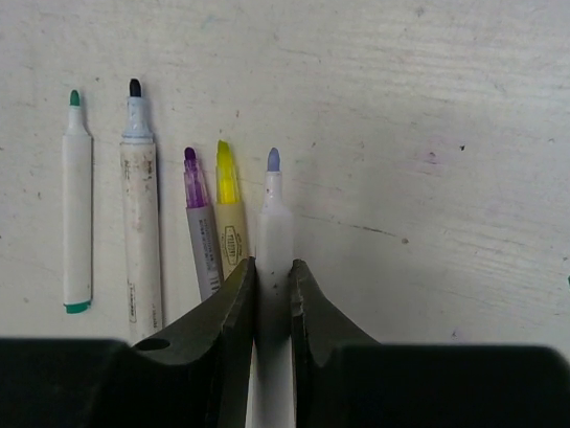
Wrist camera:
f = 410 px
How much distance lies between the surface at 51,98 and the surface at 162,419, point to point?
19.5 centimetres
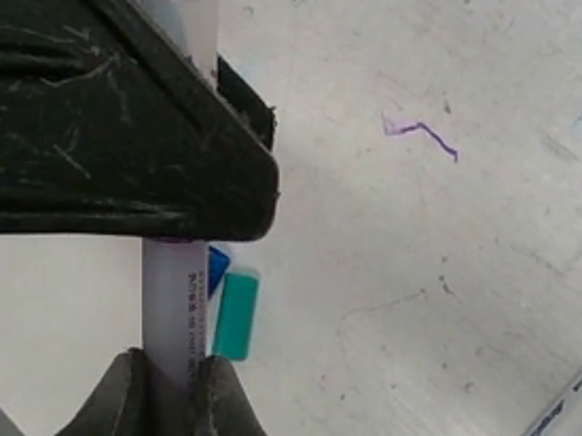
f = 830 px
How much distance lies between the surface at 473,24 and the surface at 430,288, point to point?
8.6 centimetres
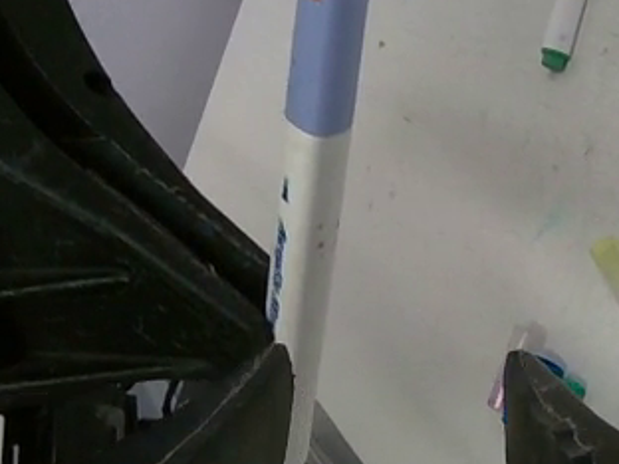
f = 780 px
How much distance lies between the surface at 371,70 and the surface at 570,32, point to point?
17.1 centimetres
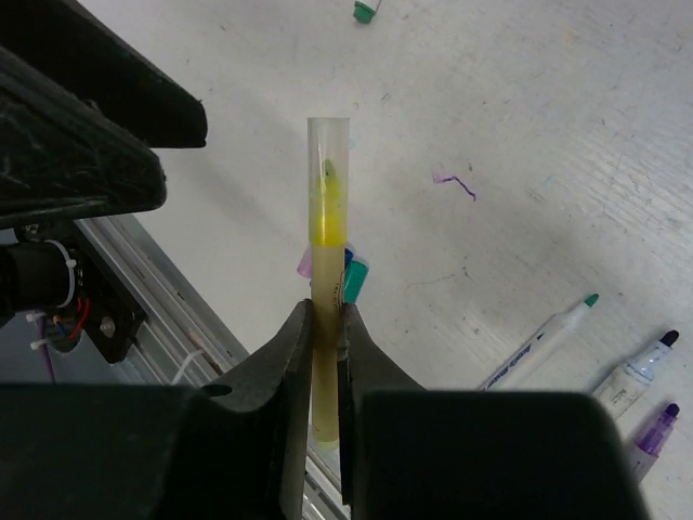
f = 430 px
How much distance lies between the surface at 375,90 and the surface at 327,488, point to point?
27.7 centimetres
